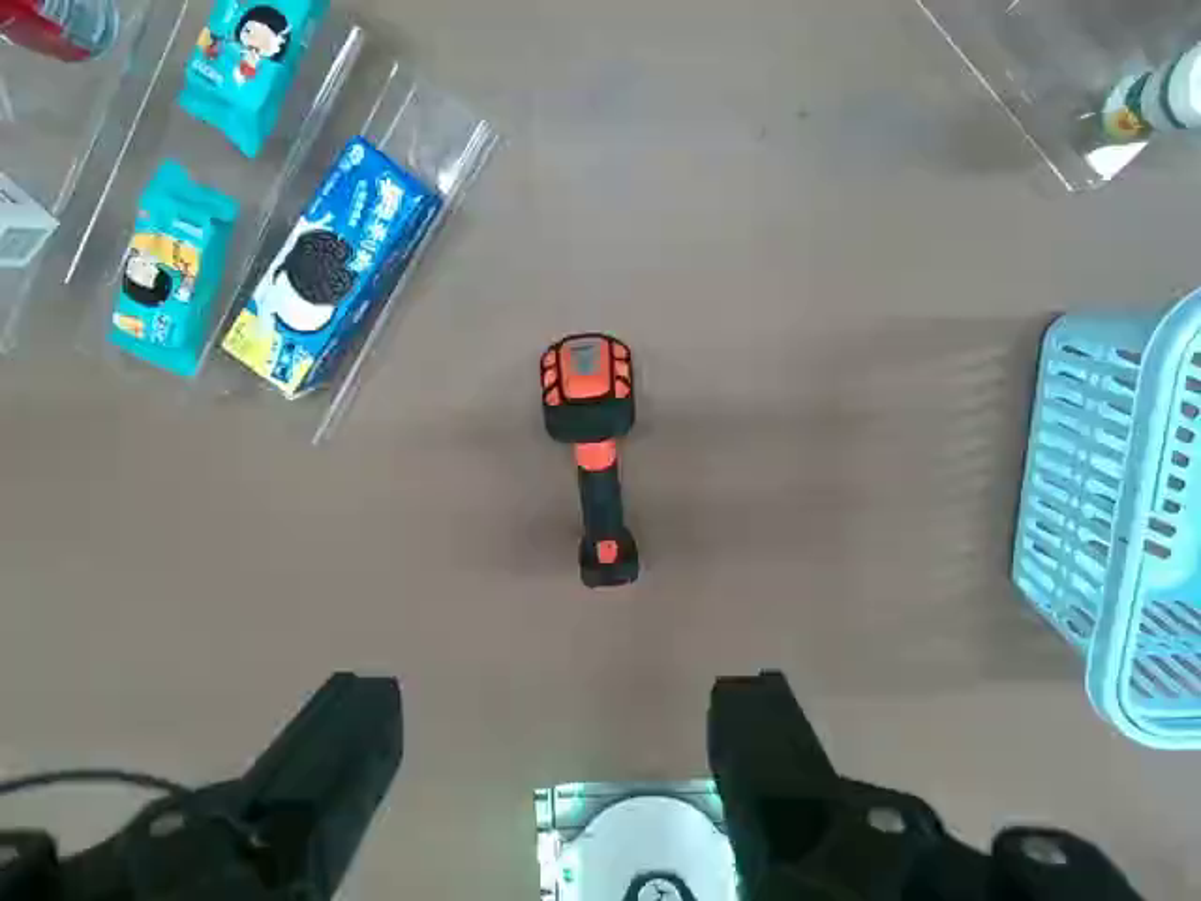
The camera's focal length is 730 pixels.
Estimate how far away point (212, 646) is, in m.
0.669
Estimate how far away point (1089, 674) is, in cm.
50.3
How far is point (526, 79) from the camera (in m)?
0.545
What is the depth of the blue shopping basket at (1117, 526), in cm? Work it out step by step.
True size ≈ 28.6 cm
Opposite edges: (1106, 316), (1106, 719)
Apparent size = 719 - 316 = 403 px
Depth = focal length · true size / apparent size = 730 · 28.6 / 403 = 51.8 cm
